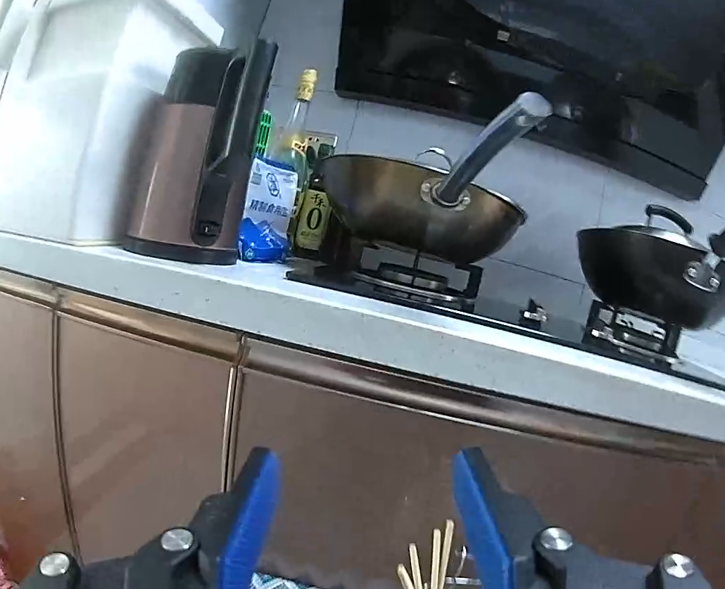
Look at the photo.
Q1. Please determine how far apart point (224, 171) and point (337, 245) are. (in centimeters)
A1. Best guess: 46.7 centimeters.

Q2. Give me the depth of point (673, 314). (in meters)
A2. Looks like 0.543 meters.

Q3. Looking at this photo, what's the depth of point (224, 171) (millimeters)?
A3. I'd estimate 435 millimeters.

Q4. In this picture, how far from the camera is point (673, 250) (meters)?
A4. Point (673, 250) sits about 0.483 meters away.

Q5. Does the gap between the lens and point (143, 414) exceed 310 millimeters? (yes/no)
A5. Yes

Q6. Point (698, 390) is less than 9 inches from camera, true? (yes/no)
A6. No

